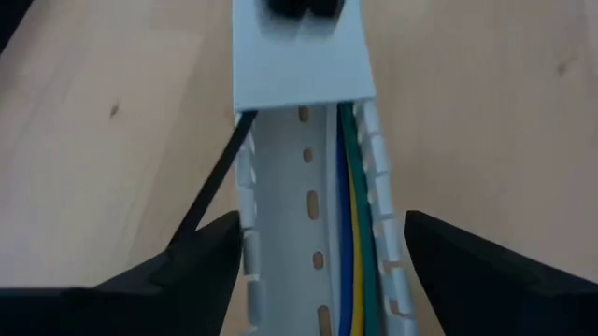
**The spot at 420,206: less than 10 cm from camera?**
No

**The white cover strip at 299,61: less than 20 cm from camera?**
Yes

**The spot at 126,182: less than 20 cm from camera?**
Yes

